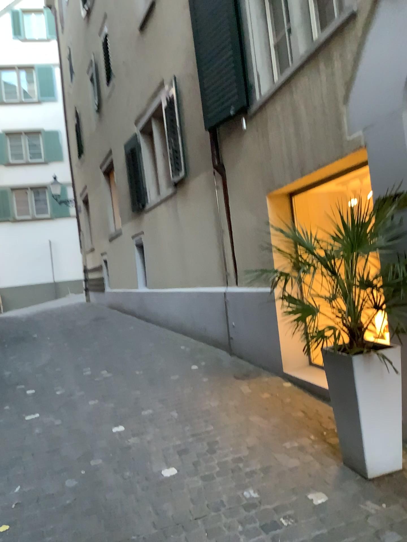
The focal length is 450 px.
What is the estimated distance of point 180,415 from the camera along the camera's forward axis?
3703 mm

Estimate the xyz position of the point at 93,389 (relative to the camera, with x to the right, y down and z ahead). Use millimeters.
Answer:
(-1123, 1280, 4633)

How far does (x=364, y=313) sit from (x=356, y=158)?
1199mm

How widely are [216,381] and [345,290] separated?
8.15 ft

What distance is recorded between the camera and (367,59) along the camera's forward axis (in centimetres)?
279

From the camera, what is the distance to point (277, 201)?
4410 mm

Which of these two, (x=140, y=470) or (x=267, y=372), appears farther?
(x=267, y=372)

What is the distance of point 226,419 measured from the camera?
11.5ft

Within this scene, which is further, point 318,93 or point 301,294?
point 318,93

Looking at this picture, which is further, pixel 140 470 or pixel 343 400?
pixel 140 470

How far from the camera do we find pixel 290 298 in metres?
2.67

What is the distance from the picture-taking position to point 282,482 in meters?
2.53

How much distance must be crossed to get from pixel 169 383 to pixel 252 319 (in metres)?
1.10

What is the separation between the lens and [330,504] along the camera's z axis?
2289 millimetres

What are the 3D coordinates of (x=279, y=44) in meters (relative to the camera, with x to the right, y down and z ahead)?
(0.74, -2.11, 4.30)

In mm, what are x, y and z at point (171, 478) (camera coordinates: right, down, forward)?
(-185, 1277, 2695)

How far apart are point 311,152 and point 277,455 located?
2269 mm

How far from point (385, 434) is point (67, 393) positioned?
10.5 ft

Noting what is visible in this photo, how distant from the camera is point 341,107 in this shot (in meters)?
3.14

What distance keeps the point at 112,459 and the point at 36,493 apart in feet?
1.71

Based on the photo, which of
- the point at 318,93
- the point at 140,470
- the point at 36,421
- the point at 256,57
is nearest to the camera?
the point at 140,470

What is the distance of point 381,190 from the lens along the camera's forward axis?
9.37 ft

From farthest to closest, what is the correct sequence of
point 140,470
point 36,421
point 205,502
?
point 36,421 > point 140,470 > point 205,502
